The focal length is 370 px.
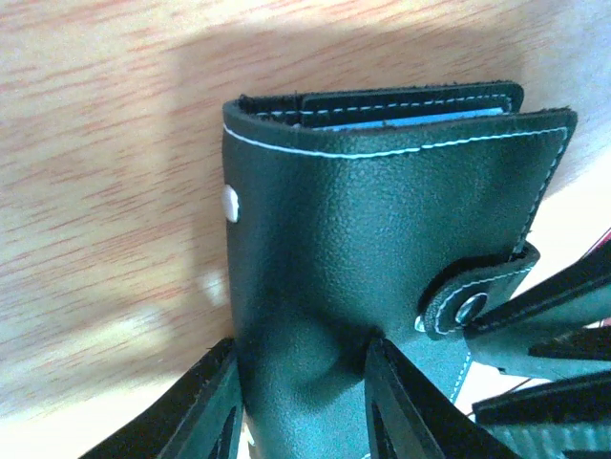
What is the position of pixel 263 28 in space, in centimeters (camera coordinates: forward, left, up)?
(6.1, 0.6, 3.2)

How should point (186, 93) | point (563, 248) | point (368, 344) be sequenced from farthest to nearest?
point (563, 248) → point (368, 344) → point (186, 93)

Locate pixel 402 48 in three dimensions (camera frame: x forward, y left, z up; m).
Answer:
(0.073, -0.020, 0.035)

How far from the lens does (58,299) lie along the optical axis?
0.070 metres

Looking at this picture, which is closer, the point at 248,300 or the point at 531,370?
the point at 248,300

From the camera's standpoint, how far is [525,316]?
0.289 ft

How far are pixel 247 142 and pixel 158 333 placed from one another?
0.169 feet

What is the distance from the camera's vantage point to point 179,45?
0.057m

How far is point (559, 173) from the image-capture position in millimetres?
116

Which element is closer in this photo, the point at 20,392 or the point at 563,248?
the point at 20,392

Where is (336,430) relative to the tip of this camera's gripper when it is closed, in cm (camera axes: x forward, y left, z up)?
(0.4, -0.8, -2.0)

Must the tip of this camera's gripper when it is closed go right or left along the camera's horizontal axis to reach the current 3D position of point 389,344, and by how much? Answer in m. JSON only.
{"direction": "right", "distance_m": 0.019}

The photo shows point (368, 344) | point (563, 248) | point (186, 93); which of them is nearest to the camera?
point (186, 93)

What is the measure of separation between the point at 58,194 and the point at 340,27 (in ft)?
0.183

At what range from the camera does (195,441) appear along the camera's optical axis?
6.2 cm

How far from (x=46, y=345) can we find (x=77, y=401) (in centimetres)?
1.9

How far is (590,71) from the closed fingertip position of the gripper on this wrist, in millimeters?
107

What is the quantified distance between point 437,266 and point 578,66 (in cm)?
6.6

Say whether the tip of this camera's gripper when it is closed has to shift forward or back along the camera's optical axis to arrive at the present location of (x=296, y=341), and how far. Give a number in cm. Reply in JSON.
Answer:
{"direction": "back", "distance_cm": 2.1}

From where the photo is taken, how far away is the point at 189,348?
0.090m

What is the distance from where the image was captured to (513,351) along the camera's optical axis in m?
0.096

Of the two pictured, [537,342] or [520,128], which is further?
[537,342]

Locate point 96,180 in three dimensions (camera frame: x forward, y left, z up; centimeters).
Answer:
(6.2, 3.4, 0.8)

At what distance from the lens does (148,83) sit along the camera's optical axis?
0.191ft

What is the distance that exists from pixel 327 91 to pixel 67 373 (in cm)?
8.0

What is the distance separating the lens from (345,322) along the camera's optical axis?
7.7cm

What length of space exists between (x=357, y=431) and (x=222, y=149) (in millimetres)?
86
